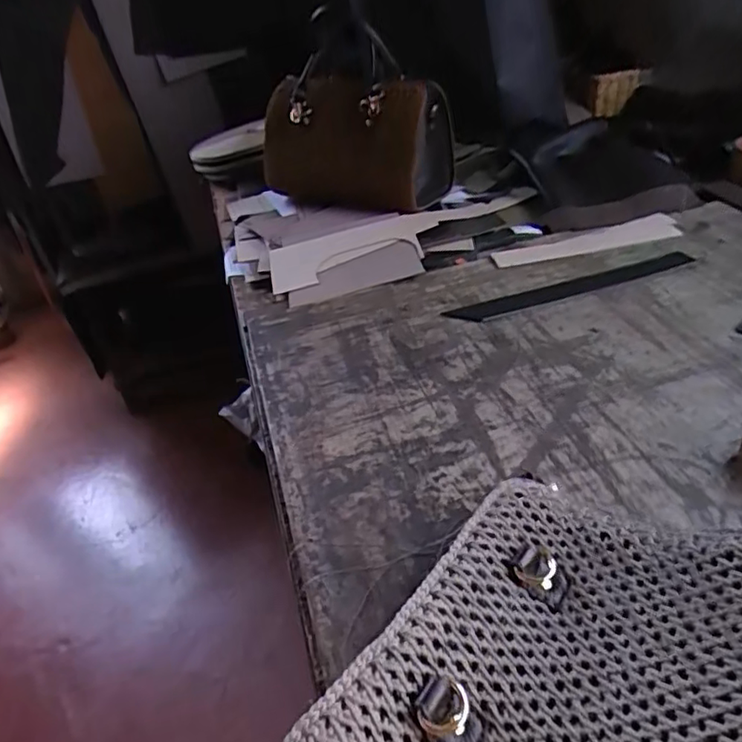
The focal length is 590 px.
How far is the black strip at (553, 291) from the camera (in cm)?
66.4
